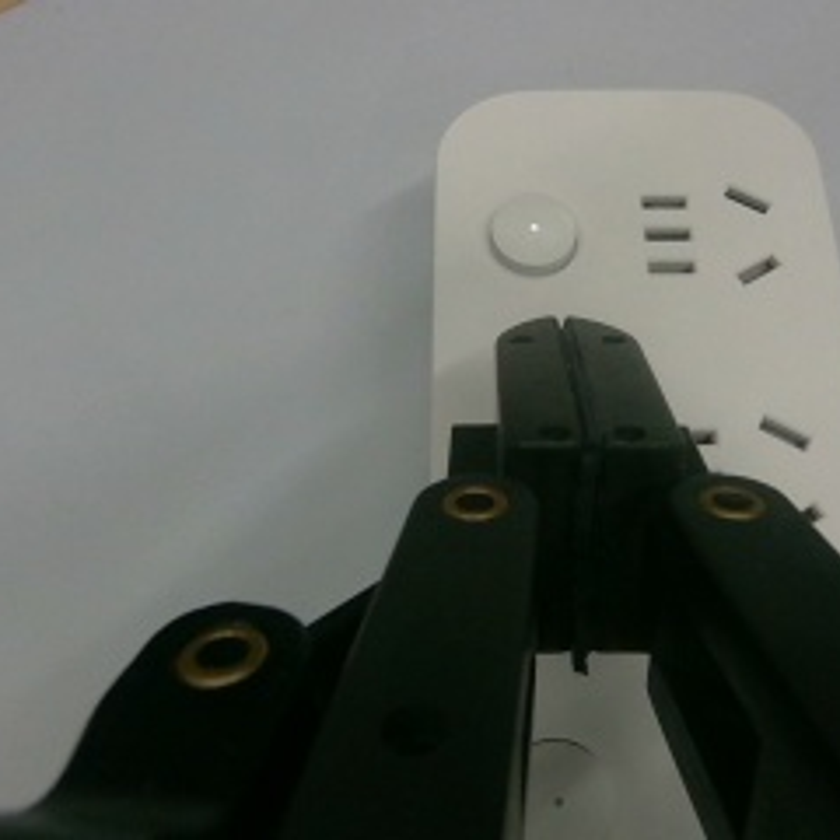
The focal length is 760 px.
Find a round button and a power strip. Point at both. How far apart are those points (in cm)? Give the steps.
Round button: at (537, 232), depth ≈ 12.7 cm
Power strip: at (635, 218), depth ≈ 13.0 cm
Gap in the image plane ≈ 1.7 cm
Depth gap = 13.0 - 12.7 = 0.3 cm
Total distance = √(gap in the image plane² + depth gap²) = √(1.7² + 0.3²) = 1.7 cm
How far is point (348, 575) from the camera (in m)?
0.137
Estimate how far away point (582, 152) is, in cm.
13.5
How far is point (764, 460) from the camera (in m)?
0.116
